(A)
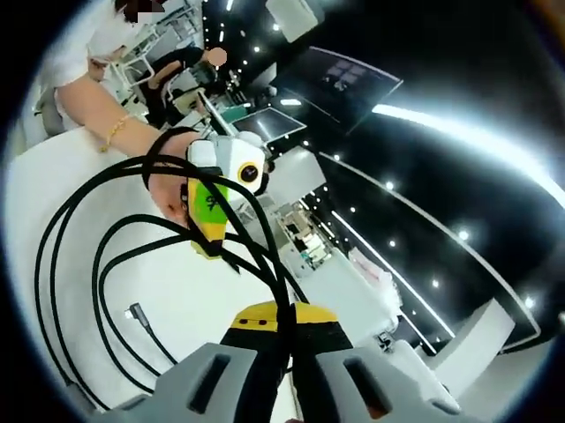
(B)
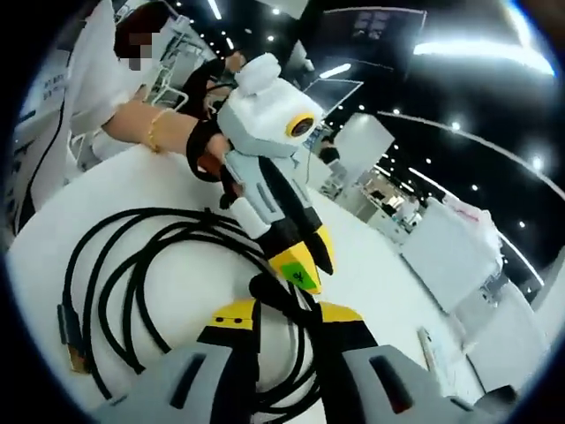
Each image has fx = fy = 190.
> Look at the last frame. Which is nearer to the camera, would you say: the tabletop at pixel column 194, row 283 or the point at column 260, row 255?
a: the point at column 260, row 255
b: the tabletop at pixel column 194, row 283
b: the tabletop at pixel column 194, row 283
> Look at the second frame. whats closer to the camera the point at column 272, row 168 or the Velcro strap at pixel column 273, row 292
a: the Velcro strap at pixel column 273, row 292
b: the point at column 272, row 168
a: the Velcro strap at pixel column 273, row 292
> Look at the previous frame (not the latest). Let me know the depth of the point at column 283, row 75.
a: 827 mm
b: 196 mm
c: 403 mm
a: 827 mm
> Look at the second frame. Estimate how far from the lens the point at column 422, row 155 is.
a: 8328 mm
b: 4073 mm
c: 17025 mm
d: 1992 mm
b: 4073 mm
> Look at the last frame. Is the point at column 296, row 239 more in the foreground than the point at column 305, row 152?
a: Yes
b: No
a: Yes
